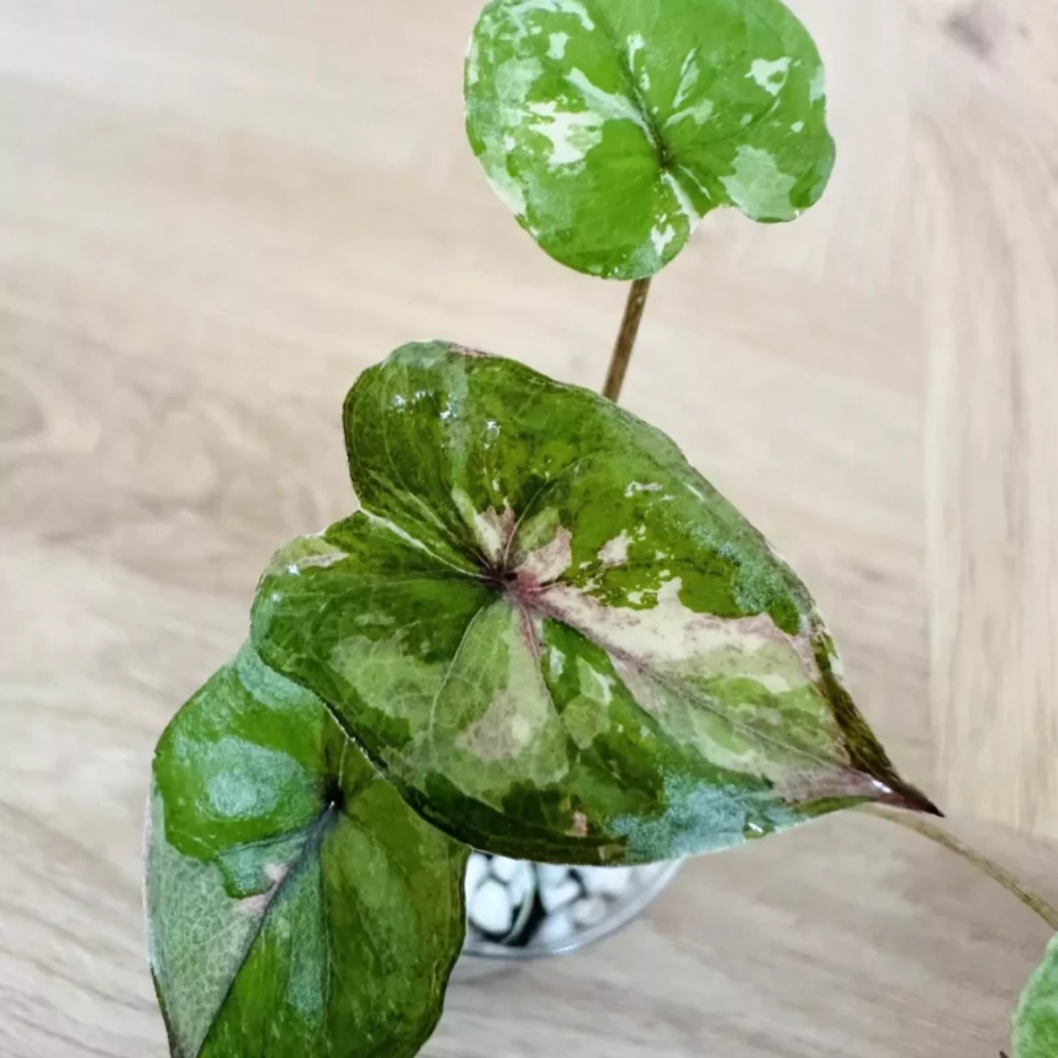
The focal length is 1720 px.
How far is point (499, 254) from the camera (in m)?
0.568
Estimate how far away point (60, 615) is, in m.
0.499
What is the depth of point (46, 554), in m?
0.508
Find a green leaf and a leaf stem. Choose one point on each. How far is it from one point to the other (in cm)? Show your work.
Green leaf: at (560, 628), depth ≈ 29.8 cm
Leaf stem: at (626, 337), depth ≈ 36.3 cm
Difference in the image plane ≈ 6.0 cm
Depth difference = 36.3 - 29.8 = 6.5 cm
Total distance = sqrt(difference in the image plane^2 + depth difference^2) = sqrt(6.0^2 + 6.5^2) = 8.8 cm
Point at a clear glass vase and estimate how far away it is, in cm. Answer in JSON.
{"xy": [549, 907], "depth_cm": 45.6}
